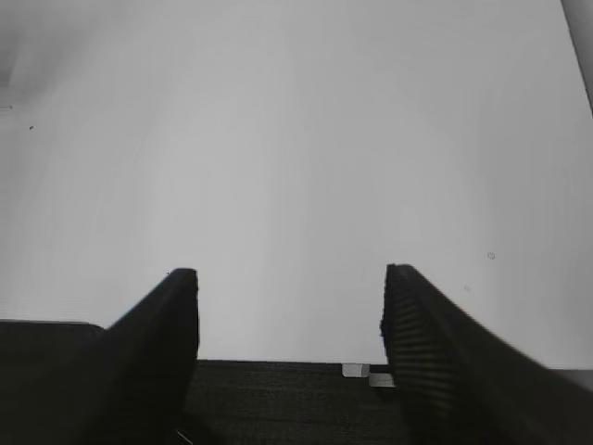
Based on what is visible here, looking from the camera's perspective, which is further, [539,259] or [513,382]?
[539,259]

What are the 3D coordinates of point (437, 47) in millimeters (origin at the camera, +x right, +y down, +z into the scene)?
(145, -164, 477)

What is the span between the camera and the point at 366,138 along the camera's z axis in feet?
1.418

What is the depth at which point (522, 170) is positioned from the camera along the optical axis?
1.413ft

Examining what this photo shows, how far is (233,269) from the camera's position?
37.8cm

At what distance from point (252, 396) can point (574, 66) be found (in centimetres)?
94.3

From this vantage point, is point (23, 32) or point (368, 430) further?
point (368, 430)

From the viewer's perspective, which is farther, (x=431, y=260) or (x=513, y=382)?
(x=431, y=260)

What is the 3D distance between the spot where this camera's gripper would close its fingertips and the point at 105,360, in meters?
0.054

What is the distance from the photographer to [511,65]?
475 mm

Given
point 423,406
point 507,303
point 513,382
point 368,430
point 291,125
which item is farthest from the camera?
point 368,430

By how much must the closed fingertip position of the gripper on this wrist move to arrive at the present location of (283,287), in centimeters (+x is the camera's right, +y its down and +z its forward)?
(-1.1, 4.3, 25.5)

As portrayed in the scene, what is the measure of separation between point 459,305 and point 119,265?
28.2cm

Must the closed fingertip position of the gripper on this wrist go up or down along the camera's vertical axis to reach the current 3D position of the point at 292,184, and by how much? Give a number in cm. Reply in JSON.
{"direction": "up", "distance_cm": 4.3}

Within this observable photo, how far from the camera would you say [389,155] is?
0.428 metres

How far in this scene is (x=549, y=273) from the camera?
0.396m

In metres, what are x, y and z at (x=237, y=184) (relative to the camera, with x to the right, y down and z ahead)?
(-0.054, -0.019, 0.406)

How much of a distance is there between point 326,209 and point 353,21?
8.45 inches

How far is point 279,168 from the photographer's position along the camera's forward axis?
1.359 ft

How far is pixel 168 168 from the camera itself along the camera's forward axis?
1.330 feet

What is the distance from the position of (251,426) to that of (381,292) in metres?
0.837

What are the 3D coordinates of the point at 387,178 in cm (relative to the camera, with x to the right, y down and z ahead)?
(8.2, -2.4, 41.9)

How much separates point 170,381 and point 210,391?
3.582ft

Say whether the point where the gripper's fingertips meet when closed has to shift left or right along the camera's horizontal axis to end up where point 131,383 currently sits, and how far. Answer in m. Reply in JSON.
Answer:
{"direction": "left", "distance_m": 0.025}

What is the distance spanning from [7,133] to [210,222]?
197mm

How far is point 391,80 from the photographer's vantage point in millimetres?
458

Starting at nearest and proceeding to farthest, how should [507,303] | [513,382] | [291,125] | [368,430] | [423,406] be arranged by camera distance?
[513,382] < [423,406] < [507,303] < [291,125] < [368,430]
